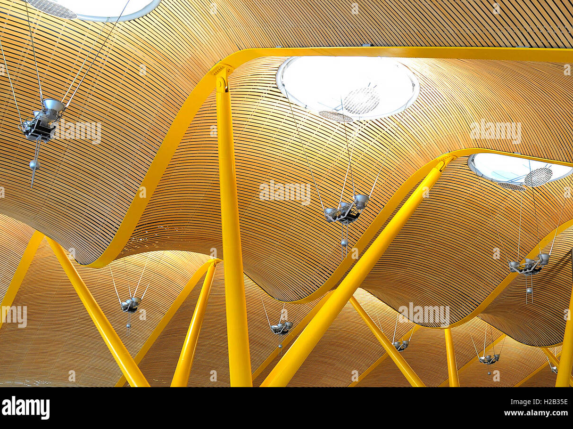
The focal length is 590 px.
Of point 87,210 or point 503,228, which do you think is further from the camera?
point 503,228

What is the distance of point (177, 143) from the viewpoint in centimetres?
1399

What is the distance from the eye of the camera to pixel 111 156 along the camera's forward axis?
46.0ft

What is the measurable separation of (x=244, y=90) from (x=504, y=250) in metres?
12.1

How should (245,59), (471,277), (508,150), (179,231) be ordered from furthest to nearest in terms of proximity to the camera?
1. (471,277)
2. (179,231)
3. (508,150)
4. (245,59)

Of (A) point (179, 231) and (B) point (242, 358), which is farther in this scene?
(A) point (179, 231)

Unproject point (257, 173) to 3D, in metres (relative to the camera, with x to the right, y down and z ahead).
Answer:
(-0.81, -1.17, 16.54)

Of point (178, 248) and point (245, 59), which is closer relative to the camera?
point (245, 59)

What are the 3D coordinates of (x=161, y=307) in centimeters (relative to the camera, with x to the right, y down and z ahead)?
(-583, 435, 2748)

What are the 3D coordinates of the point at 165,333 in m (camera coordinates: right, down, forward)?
(-5.97, 5.88, 28.92)

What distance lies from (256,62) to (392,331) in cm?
2335

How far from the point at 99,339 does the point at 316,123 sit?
18.1m

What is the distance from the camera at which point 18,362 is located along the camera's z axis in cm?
2720

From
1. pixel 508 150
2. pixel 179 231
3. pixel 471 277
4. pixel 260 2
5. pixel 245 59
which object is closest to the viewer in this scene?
pixel 260 2

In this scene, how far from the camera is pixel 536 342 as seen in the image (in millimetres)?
26861

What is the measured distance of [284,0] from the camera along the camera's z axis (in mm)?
9625

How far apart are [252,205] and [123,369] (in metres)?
5.98

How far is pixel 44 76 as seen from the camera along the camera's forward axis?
1202cm

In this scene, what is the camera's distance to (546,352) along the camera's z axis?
32760 mm

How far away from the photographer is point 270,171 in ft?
54.4

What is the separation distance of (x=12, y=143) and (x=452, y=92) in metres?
10.3

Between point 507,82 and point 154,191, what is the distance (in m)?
8.90

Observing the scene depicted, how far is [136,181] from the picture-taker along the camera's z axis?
14.5m
